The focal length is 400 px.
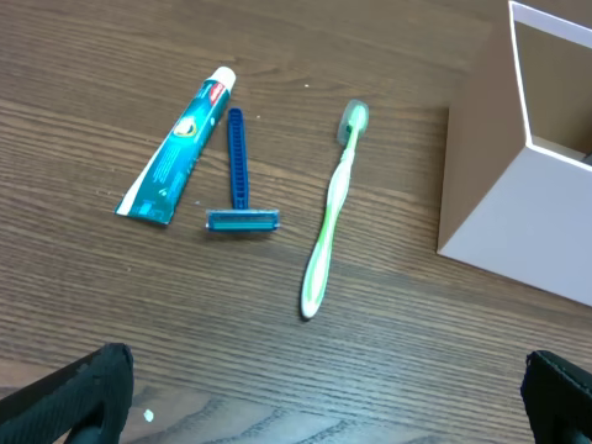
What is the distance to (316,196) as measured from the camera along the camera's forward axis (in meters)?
0.280

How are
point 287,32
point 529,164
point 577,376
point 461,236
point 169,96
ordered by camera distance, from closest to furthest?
point 577,376 < point 529,164 < point 461,236 < point 169,96 < point 287,32

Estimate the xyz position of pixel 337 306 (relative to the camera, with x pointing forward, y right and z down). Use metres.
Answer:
(0.233, 0.024, 0.049)

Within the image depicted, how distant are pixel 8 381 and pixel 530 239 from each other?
0.912ft

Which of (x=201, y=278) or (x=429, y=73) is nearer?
(x=201, y=278)

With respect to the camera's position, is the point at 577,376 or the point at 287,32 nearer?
the point at 577,376

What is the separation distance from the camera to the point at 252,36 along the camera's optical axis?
0.392m

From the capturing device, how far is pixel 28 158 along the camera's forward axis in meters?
0.262

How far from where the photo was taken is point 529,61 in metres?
0.321

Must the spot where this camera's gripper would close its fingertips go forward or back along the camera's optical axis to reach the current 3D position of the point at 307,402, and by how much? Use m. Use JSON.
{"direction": "forward", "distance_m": 0.103}

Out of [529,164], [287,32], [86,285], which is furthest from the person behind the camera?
[287,32]

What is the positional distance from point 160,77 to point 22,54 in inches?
3.90

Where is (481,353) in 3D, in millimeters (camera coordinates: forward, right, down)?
(227, 110, 78)

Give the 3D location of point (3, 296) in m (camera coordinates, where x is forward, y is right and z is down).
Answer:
(0.208, -0.144, 0.037)

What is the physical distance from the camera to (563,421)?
7.6 centimetres

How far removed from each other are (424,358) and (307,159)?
161 millimetres

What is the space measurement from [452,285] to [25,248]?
249 mm

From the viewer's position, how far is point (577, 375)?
0.073 meters

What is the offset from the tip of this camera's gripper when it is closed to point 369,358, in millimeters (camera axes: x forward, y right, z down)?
(122, 33, 41)

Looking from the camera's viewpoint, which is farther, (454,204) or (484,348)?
(454,204)

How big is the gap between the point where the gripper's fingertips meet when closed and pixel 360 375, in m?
0.127

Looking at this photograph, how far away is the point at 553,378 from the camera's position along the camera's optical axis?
79 millimetres

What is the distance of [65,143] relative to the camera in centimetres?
27.4

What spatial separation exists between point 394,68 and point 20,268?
35.5cm

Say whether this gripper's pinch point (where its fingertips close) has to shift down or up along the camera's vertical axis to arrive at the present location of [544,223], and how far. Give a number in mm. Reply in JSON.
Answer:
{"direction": "up", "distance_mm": 33}

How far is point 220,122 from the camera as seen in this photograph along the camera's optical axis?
0.309 meters

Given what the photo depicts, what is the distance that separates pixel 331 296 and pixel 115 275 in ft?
0.391
